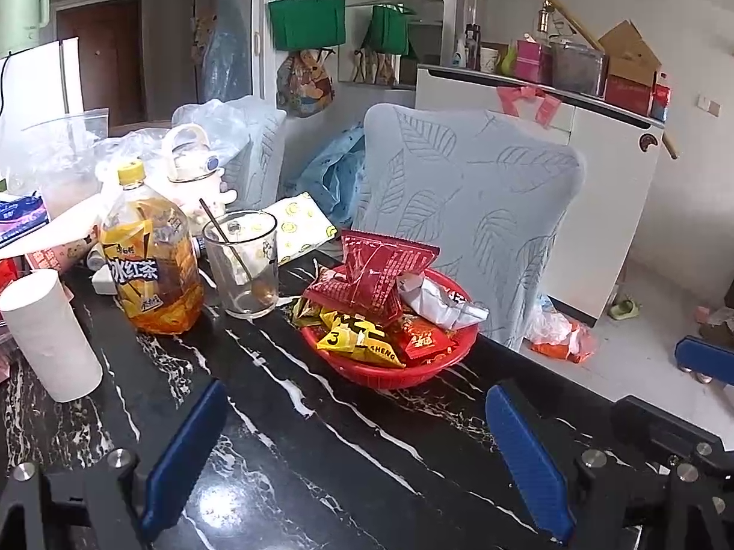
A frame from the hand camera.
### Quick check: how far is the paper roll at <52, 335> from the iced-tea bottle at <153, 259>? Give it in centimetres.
~13.3 cm

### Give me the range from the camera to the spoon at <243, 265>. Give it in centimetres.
~38.4 cm

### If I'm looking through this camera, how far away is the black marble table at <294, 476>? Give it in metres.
~0.270 m

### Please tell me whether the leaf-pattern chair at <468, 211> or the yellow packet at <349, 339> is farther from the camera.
the leaf-pattern chair

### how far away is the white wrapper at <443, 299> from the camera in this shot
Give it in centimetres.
~32.5 cm

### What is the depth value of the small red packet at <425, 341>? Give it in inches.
~12.4 in

